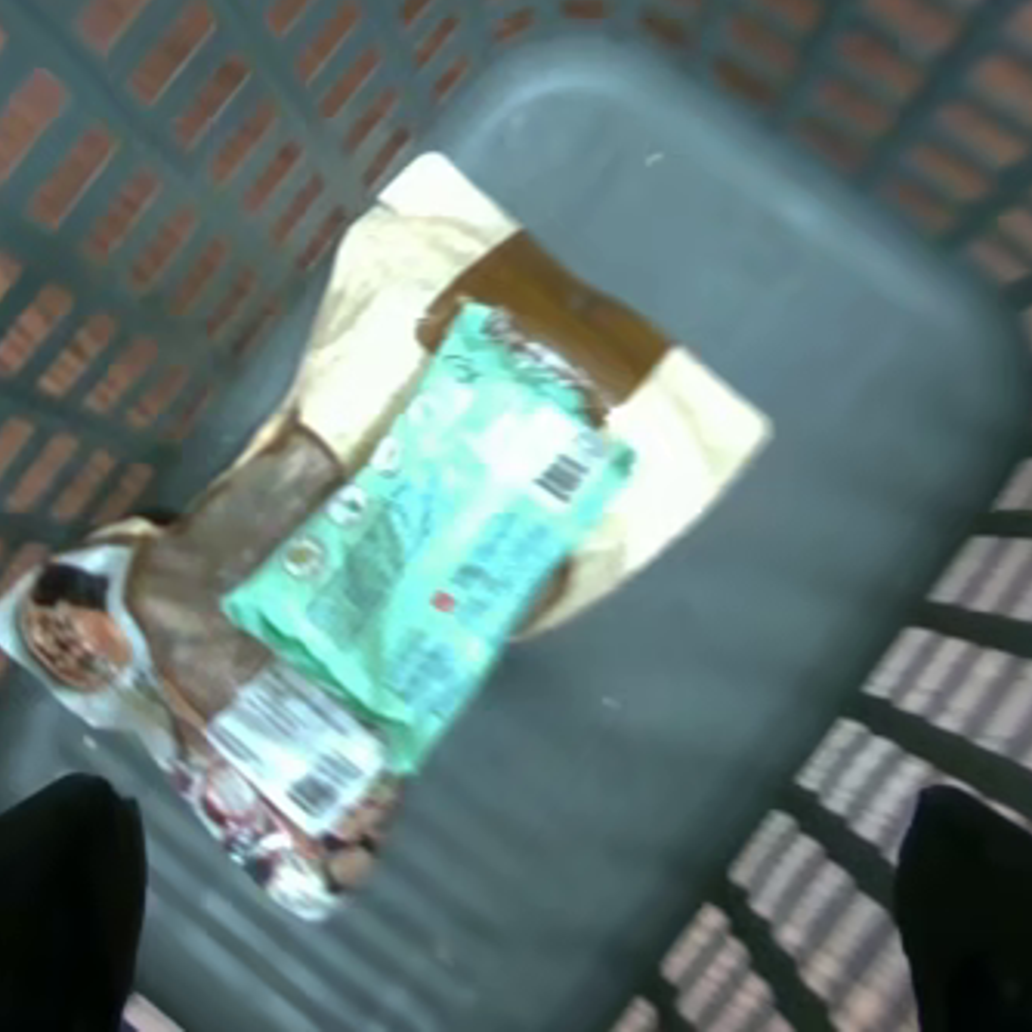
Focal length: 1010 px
the mint-green packet length - 124 mm
camera range to the mint-green packet - 296 mm
the mint-green packet width estimate - 65 mm
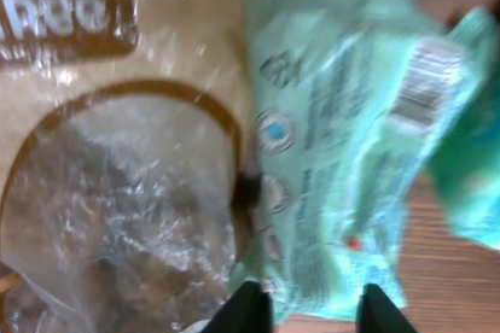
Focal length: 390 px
the barcode at <432, 74> length - 24 mm
camera range to the barcode at <432, 74> - 105 mm
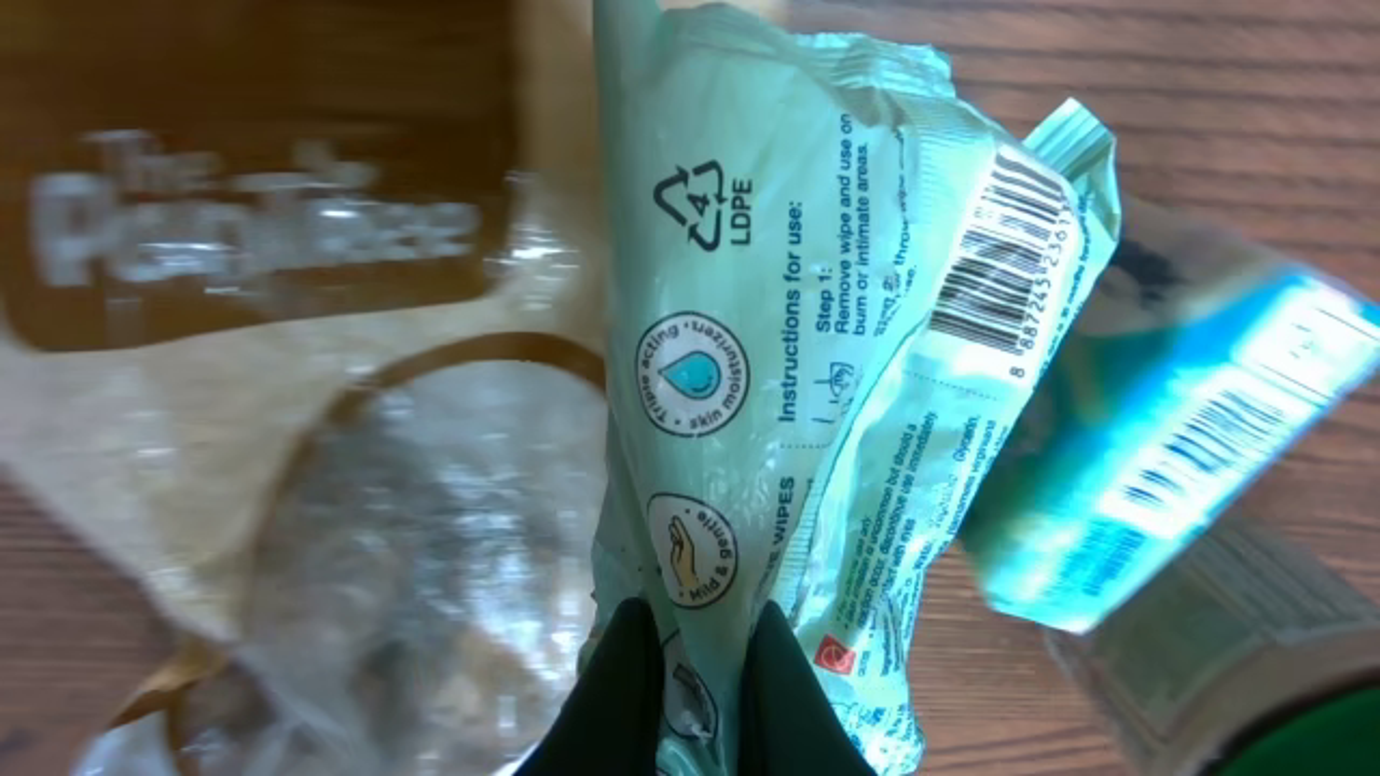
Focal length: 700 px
camera range to the mint-green packet at <859, 246> - 75 mm
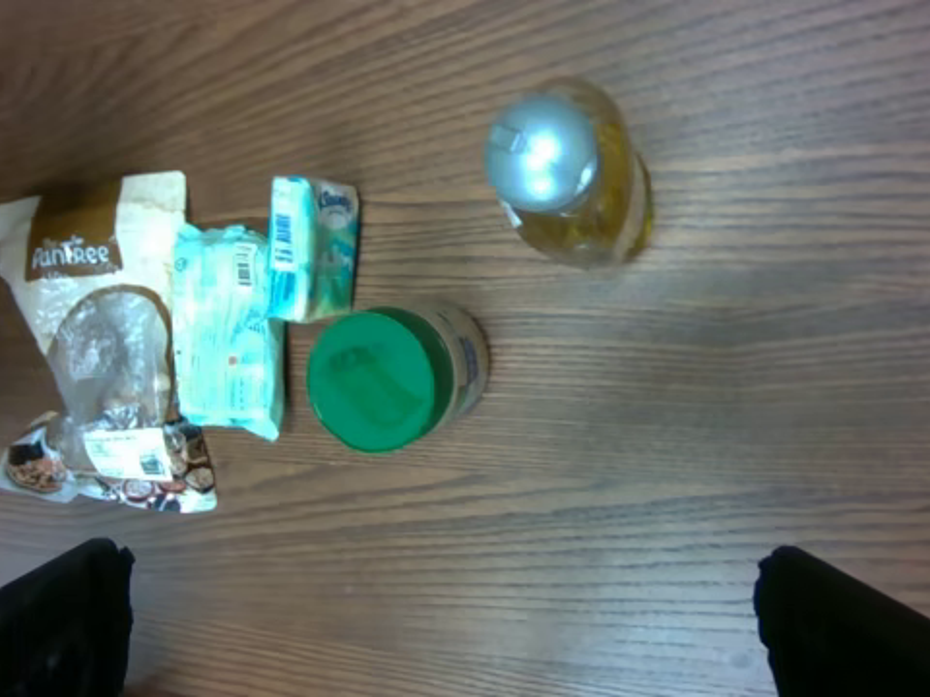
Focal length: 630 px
camera range to the printed label at <126, 454> - 407 mm
